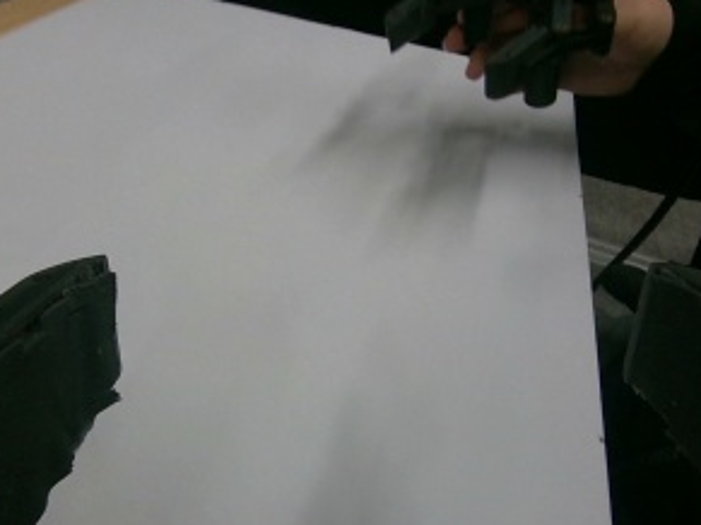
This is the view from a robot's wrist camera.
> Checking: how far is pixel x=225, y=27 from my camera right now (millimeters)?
518 millimeters
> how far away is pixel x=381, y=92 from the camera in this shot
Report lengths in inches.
18.1 inches
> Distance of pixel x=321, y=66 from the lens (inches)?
19.1 inches
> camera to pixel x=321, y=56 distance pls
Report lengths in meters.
0.499 meters
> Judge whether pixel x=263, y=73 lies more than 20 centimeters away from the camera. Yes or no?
yes
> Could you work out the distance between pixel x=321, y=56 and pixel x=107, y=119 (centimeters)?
21.7 centimeters
